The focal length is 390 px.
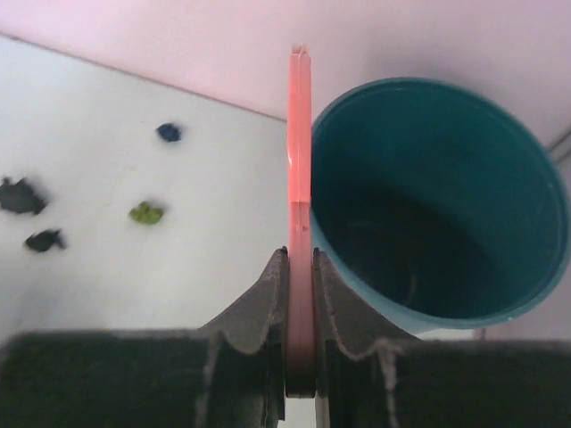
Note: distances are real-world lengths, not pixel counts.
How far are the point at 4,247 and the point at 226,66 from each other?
414mm

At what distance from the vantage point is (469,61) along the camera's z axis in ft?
1.541

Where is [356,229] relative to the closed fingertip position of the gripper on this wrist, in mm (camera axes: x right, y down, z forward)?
(87, 4, 352)

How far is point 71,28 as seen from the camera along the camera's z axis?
0.651 m

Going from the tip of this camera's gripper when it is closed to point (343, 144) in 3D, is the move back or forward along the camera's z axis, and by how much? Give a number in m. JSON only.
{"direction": "forward", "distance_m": 0.249}

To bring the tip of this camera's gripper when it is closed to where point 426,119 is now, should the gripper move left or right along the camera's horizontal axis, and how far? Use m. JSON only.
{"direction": "right", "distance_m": 0.142}

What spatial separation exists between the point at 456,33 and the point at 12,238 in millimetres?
650

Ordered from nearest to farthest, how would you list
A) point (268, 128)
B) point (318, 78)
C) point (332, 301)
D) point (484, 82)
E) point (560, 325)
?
1. point (332, 301)
2. point (560, 325)
3. point (484, 82)
4. point (318, 78)
5. point (268, 128)

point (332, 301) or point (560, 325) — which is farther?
point (560, 325)

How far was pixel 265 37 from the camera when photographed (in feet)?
1.773

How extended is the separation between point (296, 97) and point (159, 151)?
0.524m

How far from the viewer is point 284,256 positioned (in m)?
0.133

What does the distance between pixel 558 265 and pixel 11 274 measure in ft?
2.110

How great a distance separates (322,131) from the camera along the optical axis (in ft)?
1.149

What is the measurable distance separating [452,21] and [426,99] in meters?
0.133

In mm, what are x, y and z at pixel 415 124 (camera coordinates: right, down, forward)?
(138, -95, 402)

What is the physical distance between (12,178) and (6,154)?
1.83 inches

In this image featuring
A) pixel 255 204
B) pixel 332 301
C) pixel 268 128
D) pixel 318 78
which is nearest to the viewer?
pixel 332 301

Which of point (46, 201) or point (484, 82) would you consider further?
point (46, 201)

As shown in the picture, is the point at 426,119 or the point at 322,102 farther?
the point at 322,102

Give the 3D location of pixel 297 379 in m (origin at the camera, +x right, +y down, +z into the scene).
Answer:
(0.003, 0.045, 0.105)

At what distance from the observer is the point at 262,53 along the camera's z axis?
0.567m

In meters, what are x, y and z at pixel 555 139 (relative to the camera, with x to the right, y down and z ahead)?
(0.391, -0.108, 0.532)

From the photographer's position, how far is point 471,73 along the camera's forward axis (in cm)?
48.3

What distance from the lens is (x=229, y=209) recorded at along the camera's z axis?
604 millimetres

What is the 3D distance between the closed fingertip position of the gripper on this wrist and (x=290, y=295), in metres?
0.050

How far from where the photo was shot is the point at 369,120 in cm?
39.1
